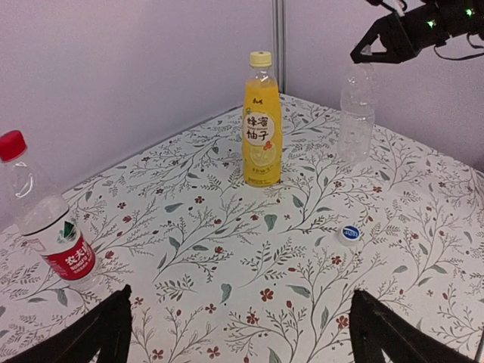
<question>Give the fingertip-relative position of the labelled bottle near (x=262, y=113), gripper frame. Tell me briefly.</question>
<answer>Move the gripper 0.032 meters to the right, 0.015 meters up and 0.305 meters forward.</answer>
